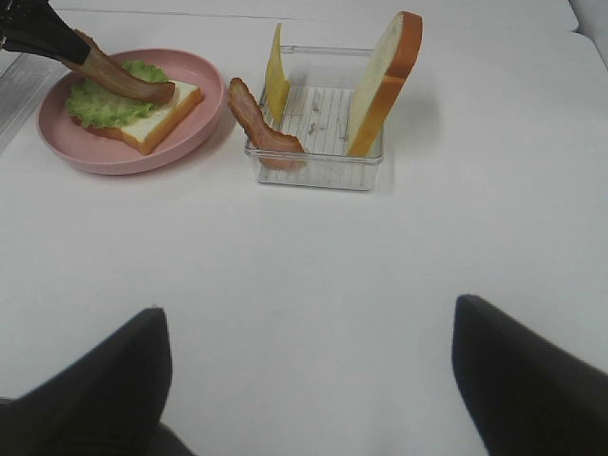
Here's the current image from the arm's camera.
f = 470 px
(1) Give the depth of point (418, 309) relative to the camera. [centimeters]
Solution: Roughly 38.4 centimeters
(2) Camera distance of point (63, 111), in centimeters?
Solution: Roughly 54.3 centimeters
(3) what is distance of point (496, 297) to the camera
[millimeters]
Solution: Roughly 389 millimeters
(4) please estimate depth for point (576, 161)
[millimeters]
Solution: Roughly 487 millimeters
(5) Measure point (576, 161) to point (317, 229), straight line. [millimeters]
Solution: Roughly 275 millimeters
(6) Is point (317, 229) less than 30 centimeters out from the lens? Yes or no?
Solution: No
